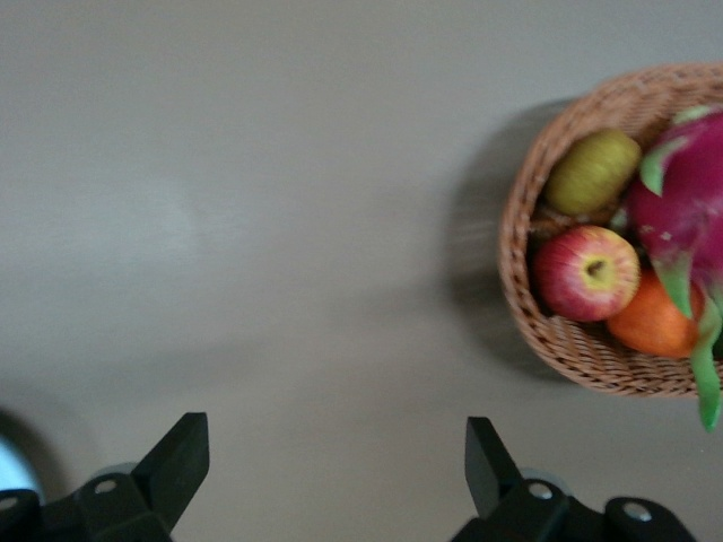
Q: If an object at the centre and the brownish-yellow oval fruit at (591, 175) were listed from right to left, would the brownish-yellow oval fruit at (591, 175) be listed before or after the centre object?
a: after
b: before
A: b: before
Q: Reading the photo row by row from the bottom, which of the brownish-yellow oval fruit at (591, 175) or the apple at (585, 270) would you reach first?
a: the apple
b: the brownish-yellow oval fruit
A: a: the apple
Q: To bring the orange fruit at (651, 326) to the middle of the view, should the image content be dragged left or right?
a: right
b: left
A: b: left
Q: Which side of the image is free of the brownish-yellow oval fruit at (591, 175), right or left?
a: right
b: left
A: b: left
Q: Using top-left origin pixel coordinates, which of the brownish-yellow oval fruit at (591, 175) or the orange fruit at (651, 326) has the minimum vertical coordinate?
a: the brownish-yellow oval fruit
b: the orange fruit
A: a: the brownish-yellow oval fruit
